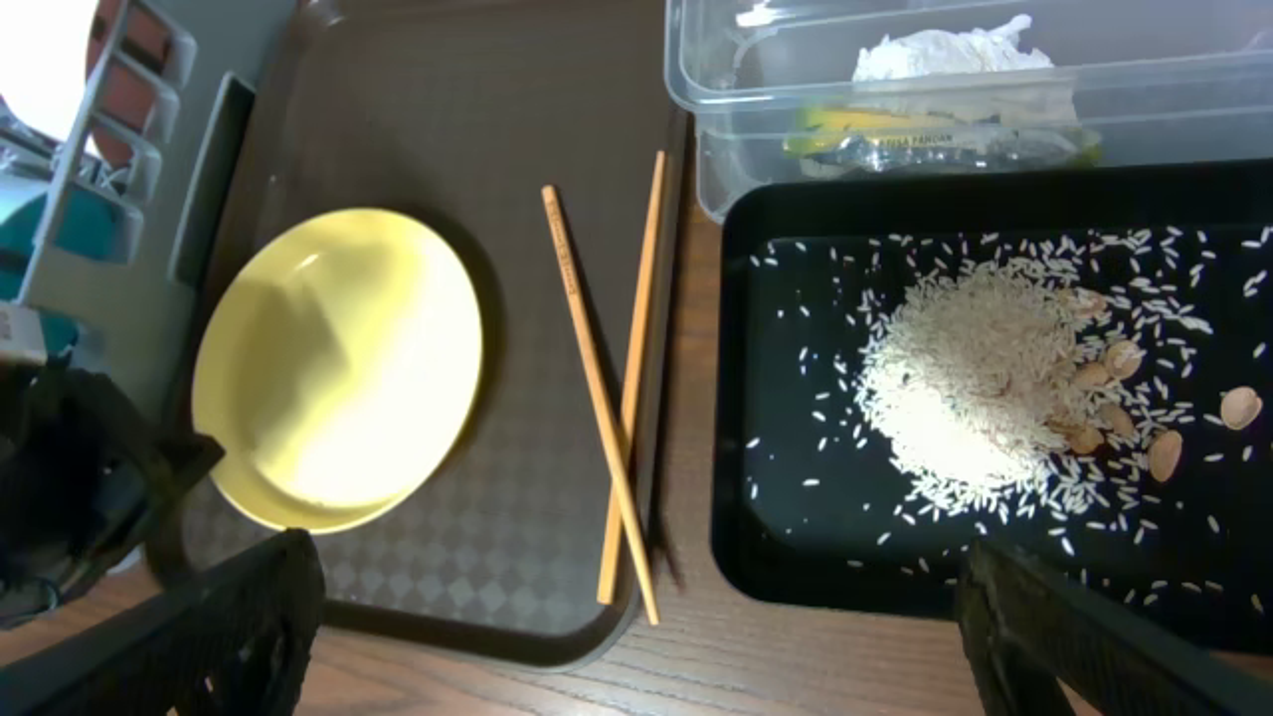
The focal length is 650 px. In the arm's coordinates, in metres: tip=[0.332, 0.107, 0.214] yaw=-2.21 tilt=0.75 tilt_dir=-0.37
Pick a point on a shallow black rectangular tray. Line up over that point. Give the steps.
Shallow black rectangular tray: at (792, 530)
Going straight down, the gripper lands at: (749, 563)
Gap right in the image ≈ 0.020 m
Gap up in the image ≈ 0.015 m
Image right, in the arm's axes = (cos(yaw), sin(yaw)) = (cos(-2.21), sin(-2.21)) = (-0.597, -0.803)
Image up, in the arm's axes = (-sin(yaw), cos(yaw)) = (0.803, -0.597)
Move = gap right · image right + gap up · image up = 0.020 · (-0.597, -0.803) + 0.015 · (0.803, -0.597) = (0.000, -0.025) m
New position = tip + move = (0.332, 0.107) + (0.000, -0.025) = (0.332, 0.082) m
Length of the move = √(0.000² + (-0.025)²) = 0.025 m
Already lined up (within 0.02 m)? 0.025 ≥ 0.02, so no
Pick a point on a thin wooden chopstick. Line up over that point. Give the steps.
Thin wooden chopstick: at (611, 438)
Going straight down, the gripper lands at: (749, 563)
Gap right in the image ≈ -0.064 m
Gap up in the image ≈ 0.059 m
Image right, in the arm's axes = (cos(yaw), sin(yaw)) = (cos(-2.21), sin(-2.21)) = (-0.597, -0.803)
Image up, in the arm's axes = (-sin(yaw), cos(yaw)) = (0.803, -0.597)
Move = gap right · image right + gap up · image up = -0.064 · (-0.597, -0.803) + 0.059 · (0.803, -0.597) = (0.086, 0.016) m
New position = tip + move = (0.332, 0.107) + (0.086, 0.016) = (0.418, 0.123) m
Length of the move = √(0.086² + 0.016²) = 0.087 m
Already lined up (within 0.02 m)? 0.087 ≥ 0.02, so no
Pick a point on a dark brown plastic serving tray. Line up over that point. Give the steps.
Dark brown plastic serving tray: at (440, 106)
Going straight down, the gripper lands at: (749, 563)
Gap right in the image ≈ -0.181 m
Gap up in the image ≈ 0.277 m
Image right, in the arm's axes = (cos(yaw), sin(yaw)) = (cos(-2.21), sin(-2.21)) = (-0.597, -0.803)
Image up, in the arm's axes = (-sin(yaw), cos(yaw)) = (0.803, -0.597)
Move = gap right · image right + gap up · image up = -0.181 · (-0.597, -0.803) + 0.277 · (0.803, -0.597) = (0.330, -0.020) m
New position = tip + move = (0.332, 0.107) + (0.330, -0.020) = (0.662, 0.087) m
Length of the move = √(0.330² + (-0.020)²) = 0.331 m
Already lined up (within 0.02 m)? 0.331 ≥ 0.02, so no
